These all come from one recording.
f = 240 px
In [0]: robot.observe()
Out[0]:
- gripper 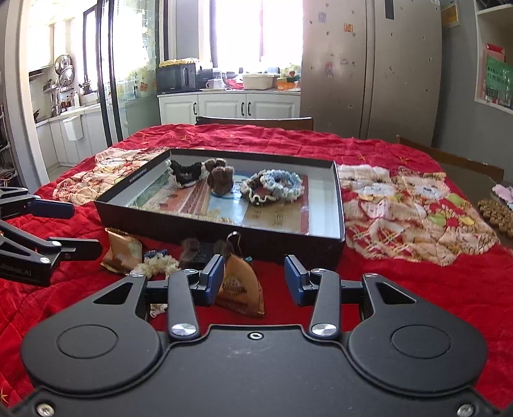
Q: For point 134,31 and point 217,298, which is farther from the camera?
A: point 134,31
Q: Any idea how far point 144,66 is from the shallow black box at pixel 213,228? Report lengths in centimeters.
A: 236.7
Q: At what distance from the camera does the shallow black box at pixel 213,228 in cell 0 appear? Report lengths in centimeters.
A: 23.6
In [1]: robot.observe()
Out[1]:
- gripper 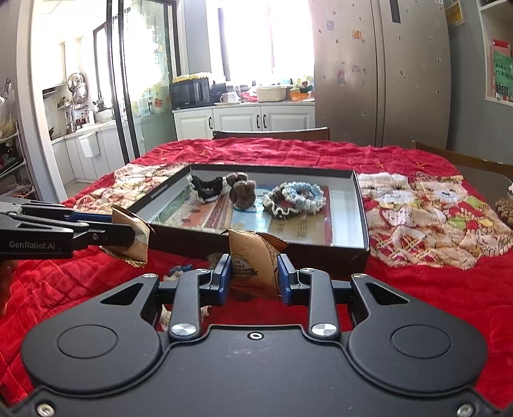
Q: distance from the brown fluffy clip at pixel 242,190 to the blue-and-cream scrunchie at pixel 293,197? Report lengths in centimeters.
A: 7.4
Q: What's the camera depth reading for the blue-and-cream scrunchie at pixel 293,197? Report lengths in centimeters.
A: 32.9
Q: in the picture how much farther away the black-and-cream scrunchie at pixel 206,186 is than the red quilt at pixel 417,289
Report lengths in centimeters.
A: 22.1
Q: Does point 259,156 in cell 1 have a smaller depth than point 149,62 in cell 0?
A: Yes
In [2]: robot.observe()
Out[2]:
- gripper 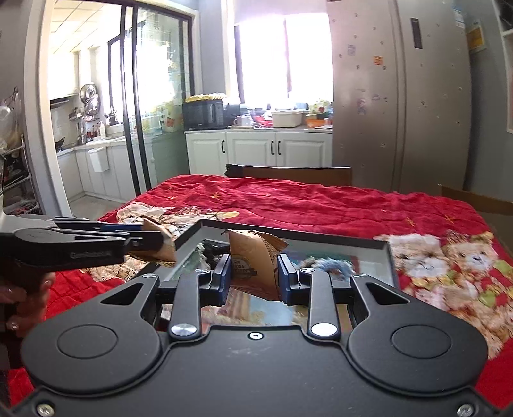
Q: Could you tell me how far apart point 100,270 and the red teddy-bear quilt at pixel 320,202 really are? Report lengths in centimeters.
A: 48.4
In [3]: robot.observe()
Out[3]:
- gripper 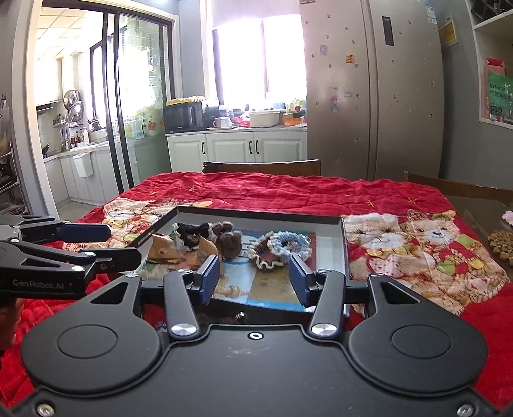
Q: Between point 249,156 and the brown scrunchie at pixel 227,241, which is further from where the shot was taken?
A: point 249,156
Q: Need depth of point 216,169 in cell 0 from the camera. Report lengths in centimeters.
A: 34.0
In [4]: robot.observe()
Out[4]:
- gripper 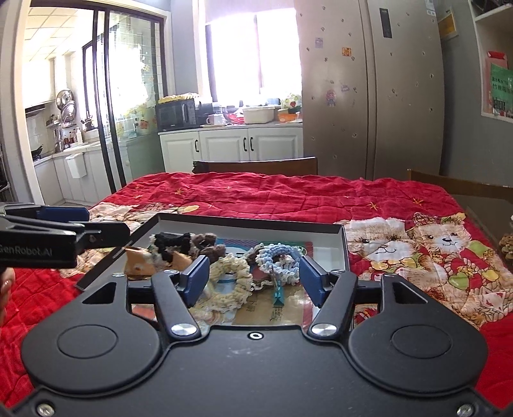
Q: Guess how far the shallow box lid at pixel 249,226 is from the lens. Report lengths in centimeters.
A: 37.2
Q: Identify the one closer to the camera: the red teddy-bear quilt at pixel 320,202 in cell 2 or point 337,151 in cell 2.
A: red teddy-bear quilt at pixel 320,202 in cell 2
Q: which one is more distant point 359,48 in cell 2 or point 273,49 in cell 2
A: point 273,49 in cell 2
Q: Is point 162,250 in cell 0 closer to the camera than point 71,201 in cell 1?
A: Yes
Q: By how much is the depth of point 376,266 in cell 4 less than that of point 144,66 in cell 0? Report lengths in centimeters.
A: 159.0
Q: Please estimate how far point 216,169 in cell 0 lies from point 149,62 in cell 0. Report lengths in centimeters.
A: 229.8
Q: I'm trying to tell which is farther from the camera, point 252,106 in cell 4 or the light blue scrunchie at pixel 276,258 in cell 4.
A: point 252,106 in cell 4
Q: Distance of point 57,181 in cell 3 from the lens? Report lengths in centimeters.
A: 267.8
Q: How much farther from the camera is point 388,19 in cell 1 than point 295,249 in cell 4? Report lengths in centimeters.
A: 62.4
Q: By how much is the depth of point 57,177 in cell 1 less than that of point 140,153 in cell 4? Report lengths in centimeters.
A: 92.7
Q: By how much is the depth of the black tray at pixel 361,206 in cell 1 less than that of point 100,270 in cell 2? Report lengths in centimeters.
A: 5.1
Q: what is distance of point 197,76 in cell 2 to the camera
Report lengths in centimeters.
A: 223.7
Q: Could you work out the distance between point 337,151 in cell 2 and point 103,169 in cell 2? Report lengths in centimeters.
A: 262.5
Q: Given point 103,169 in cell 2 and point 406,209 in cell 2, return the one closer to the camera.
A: point 406,209 in cell 2
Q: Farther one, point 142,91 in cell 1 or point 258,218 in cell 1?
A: point 142,91 in cell 1
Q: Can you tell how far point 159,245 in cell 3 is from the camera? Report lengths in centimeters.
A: 34.4
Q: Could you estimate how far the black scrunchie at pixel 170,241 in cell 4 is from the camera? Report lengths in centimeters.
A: 33.8
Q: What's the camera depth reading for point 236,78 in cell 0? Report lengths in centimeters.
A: 200.5
